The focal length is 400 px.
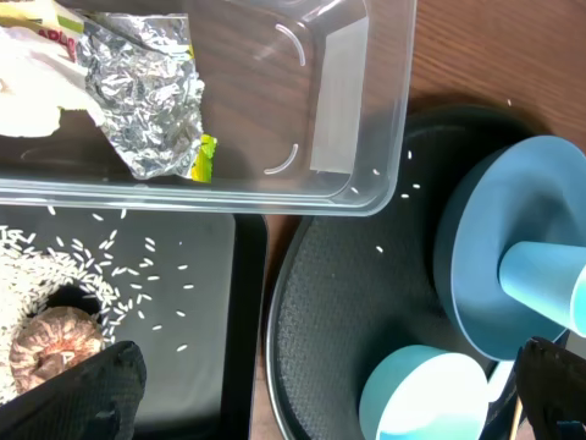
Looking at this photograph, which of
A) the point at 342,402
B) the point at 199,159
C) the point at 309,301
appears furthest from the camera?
the point at 342,402

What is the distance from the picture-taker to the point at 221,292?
27.7 cm

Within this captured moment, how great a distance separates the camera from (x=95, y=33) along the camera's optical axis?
0.682ft

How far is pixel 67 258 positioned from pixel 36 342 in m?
0.047

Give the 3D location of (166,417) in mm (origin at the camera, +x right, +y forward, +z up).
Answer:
(-85, 278, -134)

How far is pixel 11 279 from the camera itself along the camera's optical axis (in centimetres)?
23.0

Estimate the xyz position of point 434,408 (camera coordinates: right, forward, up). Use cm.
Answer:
(13.1, 35.5, -17.5)

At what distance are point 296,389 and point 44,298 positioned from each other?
0.183 meters

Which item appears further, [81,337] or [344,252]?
[344,252]

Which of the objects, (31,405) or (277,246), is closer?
(31,405)

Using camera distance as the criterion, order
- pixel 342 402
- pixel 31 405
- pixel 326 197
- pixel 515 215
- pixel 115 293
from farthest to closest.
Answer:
pixel 515 215 > pixel 342 402 > pixel 115 293 > pixel 326 197 > pixel 31 405

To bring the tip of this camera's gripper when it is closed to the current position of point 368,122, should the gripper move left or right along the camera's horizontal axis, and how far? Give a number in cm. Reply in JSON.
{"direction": "right", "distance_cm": 3.4}

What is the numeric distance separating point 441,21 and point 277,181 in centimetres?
19.4

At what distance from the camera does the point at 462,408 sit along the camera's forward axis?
1.123 feet

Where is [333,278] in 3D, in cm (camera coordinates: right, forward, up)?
(3.2, 30.9, -4.5)

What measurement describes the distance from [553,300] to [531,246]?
6.3 centimetres

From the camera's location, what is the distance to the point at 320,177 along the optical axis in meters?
0.256

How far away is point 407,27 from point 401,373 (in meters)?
0.251

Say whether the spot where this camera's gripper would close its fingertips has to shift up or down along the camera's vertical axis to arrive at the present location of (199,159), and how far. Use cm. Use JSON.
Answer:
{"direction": "up", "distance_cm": 6.7}

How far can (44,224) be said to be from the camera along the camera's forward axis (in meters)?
0.233

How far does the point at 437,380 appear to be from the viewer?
13.41 inches

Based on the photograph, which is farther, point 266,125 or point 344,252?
point 344,252

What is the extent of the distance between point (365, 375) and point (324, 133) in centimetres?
20.9

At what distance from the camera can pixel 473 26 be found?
1.077ft

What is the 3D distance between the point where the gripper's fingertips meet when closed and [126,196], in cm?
10.9

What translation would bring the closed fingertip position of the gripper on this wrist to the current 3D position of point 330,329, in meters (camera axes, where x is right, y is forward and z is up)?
(0.022, 0.221, -0.053)

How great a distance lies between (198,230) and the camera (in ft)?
0.870
